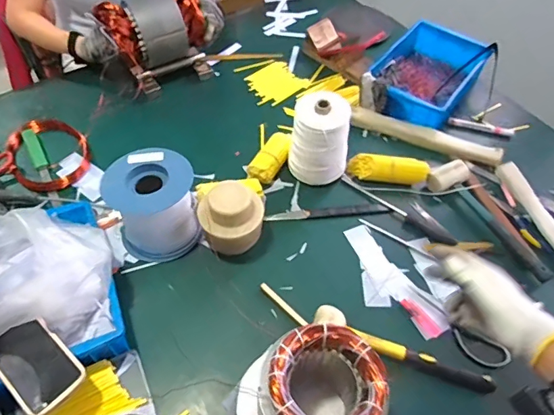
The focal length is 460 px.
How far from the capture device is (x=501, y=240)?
2.847 feet

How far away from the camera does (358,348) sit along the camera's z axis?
559 mm

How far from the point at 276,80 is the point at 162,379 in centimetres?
74.9

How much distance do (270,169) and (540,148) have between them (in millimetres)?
602

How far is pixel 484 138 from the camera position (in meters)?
1.033

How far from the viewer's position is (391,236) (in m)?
0.881

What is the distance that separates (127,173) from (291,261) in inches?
12.92

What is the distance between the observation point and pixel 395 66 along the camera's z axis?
1.142 meters

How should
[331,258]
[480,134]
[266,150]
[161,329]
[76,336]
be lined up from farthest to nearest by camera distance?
[480,134], [266,150], [331,258], [161,329], [76,336]

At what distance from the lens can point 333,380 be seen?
672mm

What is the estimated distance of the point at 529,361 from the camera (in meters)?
0.499

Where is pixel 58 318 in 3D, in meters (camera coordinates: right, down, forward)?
(-0.322, 0.164, 0.672)

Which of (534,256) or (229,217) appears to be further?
(534,256)

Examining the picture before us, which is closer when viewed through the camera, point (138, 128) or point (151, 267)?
point (151, 267)

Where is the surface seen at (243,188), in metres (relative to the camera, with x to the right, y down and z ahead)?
(-0.058, -0.032, 0.779)

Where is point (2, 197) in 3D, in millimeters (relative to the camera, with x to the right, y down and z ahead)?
(-549, -20, 908)

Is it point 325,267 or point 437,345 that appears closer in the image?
point 437,345

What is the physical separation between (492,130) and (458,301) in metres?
0.617

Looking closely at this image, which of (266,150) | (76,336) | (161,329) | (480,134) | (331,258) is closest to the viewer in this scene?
(76,336)

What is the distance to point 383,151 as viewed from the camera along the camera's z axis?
1.057m

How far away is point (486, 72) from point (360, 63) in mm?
308

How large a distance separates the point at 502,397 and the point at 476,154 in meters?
0.511

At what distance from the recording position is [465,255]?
0.589 metres
